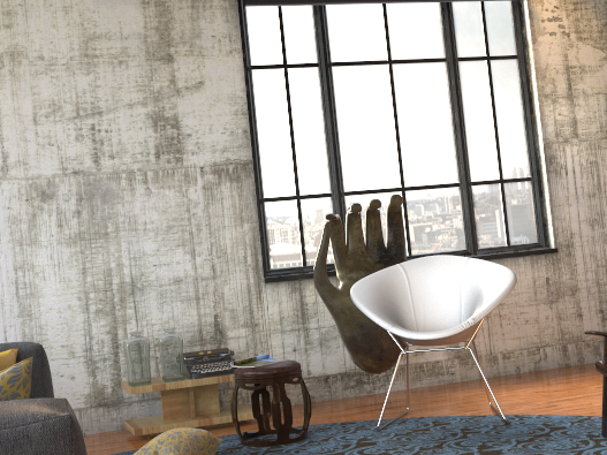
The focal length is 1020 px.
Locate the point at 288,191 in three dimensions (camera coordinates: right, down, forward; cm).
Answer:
(-12, -28, 793)

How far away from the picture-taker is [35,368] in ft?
15.8

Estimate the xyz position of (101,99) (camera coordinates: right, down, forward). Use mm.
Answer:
(-1476, -936, 7426)

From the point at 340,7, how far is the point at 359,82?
2.04ft

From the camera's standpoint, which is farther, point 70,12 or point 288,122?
point 288,122

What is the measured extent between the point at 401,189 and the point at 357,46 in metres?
1.20

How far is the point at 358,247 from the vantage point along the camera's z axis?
7.50 m

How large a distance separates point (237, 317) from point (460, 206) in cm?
209

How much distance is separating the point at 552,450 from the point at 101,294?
11.4 feet

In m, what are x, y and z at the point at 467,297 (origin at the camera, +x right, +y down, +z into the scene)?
(1.07, 0.46, 6.72)

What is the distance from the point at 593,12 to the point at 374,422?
4257 mm

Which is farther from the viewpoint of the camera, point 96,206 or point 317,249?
point 317,249

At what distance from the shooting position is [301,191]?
7964 millimetres

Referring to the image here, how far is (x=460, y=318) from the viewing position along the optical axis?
6744mm

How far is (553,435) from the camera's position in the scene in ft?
18.6

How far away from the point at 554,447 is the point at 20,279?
12.6 ft

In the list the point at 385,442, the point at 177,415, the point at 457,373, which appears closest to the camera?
the point at 385,442

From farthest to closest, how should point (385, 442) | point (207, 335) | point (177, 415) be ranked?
point (207, 335), point (177, 415), point (385, 442)

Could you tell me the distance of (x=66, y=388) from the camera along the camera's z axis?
23.8 feet

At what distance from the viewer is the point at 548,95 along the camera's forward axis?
337 inches

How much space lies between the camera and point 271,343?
7717 millimetres

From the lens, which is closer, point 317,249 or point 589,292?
point 317,249

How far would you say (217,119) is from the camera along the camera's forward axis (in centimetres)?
768
